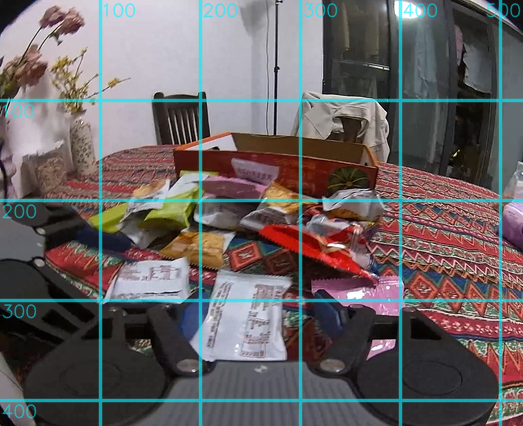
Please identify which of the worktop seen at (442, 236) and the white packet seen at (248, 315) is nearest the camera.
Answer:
The white packet.
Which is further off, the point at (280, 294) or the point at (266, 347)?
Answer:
The point at (280, 294).
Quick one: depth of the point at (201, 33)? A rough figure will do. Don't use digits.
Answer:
Ninety-eight centimetres.
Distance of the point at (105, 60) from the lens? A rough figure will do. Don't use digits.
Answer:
Fifty-five centimetres.
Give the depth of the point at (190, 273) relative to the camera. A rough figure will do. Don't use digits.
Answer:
Twenty-one centimetres.
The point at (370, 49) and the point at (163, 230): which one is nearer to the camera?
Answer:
The point at (163, 230).
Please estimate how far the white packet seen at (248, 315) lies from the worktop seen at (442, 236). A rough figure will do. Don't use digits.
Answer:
Twenty-nine centimetres.
